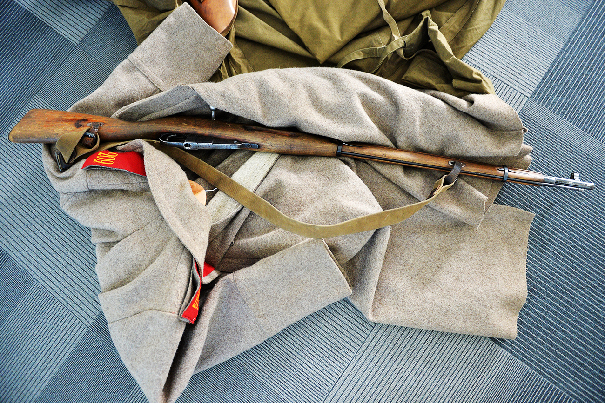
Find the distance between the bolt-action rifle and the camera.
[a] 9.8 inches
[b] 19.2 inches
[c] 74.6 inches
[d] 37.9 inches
d
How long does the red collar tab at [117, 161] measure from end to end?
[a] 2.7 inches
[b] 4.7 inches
b
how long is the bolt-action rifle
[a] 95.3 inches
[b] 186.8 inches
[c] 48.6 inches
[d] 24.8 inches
c
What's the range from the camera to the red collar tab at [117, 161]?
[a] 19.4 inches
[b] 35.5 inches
b
